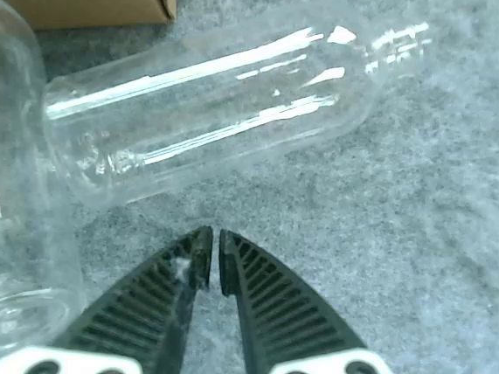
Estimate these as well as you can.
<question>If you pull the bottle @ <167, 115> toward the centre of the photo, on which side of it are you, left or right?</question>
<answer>right</answer>
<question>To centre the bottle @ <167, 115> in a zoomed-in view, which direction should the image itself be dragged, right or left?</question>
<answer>right</answer>
